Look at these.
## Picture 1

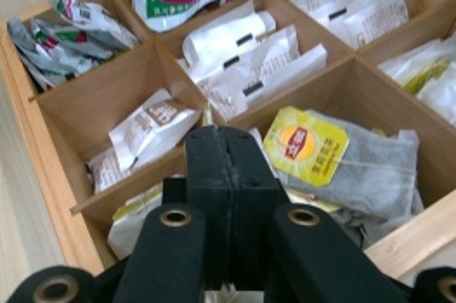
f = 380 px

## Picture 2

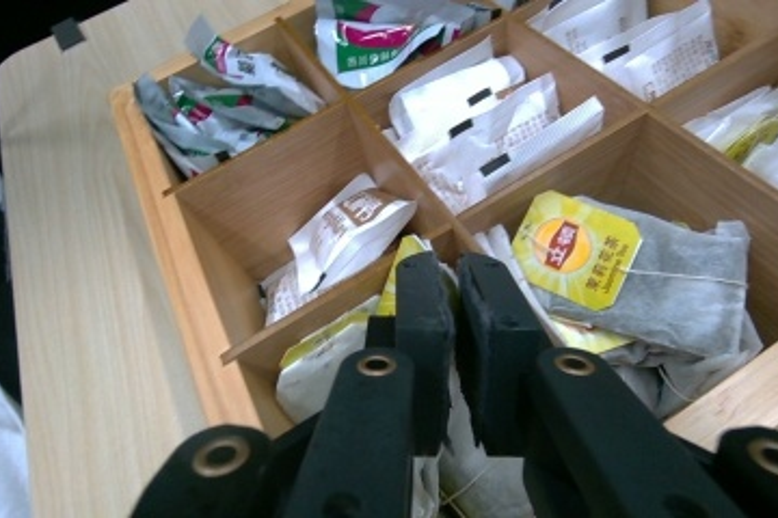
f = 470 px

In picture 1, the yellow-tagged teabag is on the right.
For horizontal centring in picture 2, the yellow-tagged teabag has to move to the left.
